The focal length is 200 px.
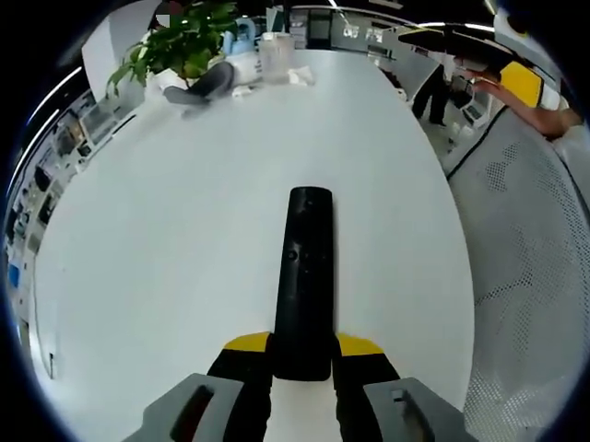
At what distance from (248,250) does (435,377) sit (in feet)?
0.627

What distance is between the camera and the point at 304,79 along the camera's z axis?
1.112 feet

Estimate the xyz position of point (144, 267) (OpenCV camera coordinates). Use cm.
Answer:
(-16.2, 3.3, 14.5)

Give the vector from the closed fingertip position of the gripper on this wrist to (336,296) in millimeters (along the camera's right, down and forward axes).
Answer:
(25, -5, 13)

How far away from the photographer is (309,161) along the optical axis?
0.208m

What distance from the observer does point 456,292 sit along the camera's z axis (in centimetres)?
13.2

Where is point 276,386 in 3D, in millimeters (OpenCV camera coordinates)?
(-20, 105, 103)

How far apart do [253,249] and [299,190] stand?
0.197ft

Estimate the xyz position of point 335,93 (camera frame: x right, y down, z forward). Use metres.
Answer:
(0.062, -0.291, 0.322)

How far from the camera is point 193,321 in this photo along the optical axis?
0.409 feet

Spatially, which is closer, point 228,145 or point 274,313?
point 274,313

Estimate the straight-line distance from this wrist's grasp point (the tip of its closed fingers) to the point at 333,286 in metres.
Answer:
0.027

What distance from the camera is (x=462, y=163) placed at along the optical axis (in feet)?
0.594

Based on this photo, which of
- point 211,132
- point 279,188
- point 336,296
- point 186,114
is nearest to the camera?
point 336,296

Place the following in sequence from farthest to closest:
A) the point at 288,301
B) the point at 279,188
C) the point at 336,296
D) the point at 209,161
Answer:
the point at 209,161
the point at 279,188
the point at 336,296
the point at 288,301

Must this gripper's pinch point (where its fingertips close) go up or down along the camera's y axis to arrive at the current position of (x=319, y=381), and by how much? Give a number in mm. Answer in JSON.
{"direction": "down", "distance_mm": 50}

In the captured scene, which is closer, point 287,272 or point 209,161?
point 287,272

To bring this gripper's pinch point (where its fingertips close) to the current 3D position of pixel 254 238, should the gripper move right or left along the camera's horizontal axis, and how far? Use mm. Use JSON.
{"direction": "left", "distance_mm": 40}

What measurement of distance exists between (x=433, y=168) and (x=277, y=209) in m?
0.211

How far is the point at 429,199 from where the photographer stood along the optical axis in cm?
18.2

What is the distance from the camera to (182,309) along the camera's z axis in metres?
0.129

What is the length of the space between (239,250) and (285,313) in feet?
0.235

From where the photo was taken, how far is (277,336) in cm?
10.4

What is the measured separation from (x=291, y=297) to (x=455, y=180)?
0.249m

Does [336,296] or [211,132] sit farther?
[211,132]

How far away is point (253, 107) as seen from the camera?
0.958ft

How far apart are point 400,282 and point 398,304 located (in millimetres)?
18
